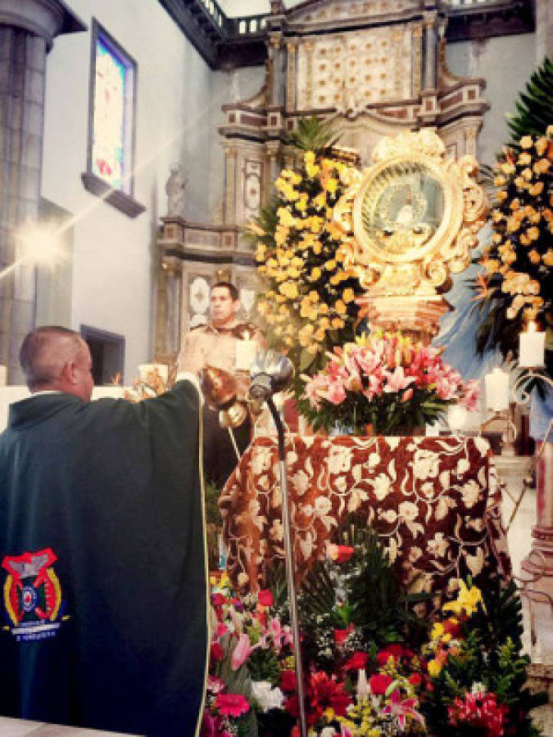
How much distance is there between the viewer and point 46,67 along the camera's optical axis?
9422 millimetres

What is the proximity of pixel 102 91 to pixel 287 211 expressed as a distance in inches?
341

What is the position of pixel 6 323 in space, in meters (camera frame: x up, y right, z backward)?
(0.50, -2.98, -8.35)

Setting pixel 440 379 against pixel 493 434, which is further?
pixel 493 434

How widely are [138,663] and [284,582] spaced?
67cm

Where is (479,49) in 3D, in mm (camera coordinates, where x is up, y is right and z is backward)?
(5788, 3685, -13742)

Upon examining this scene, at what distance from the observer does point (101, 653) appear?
198 centimetres

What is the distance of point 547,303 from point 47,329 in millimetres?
2364

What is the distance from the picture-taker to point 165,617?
6.68 feet

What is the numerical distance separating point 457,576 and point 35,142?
26.4 ft

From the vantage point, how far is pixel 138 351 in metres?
12.7

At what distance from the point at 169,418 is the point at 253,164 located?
1198cm

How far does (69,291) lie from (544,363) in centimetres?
825

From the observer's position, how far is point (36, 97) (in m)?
8.94

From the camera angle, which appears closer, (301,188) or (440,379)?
(440,379)

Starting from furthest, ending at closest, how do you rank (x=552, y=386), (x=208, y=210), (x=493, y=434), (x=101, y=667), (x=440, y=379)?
(x=208, y=210)
(x=493, y=434)
(x=552, y=386)
(x=440, y=379)
(x=101, y=667)

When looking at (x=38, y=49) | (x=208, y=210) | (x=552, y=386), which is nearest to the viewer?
(x=552, y=386)

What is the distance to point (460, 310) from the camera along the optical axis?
16.2 ft

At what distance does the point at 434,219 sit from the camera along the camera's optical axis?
3.75 meters

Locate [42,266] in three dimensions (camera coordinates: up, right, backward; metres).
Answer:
(1.27, -2.92, -9.45)

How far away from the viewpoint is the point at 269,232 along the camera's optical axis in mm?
4277

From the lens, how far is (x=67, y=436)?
205 cm

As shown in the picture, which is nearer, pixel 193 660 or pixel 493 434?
pixel 193 660
